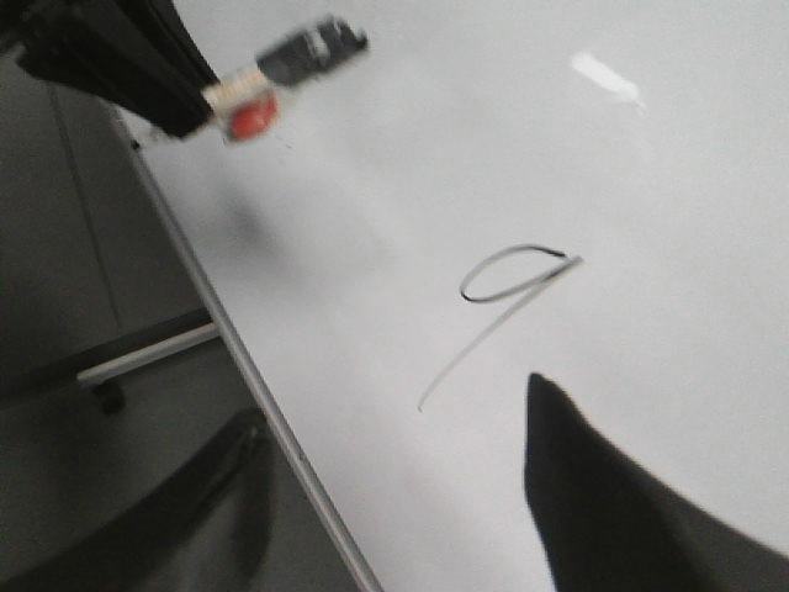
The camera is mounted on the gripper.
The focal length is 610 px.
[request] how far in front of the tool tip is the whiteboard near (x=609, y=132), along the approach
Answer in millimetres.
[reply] 245 mm
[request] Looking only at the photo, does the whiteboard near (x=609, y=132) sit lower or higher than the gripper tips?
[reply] higher
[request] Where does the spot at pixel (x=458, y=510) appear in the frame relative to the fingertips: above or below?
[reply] below
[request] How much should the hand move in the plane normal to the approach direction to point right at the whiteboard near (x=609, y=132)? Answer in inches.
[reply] right by 4.5 in, then up by 1.2 in
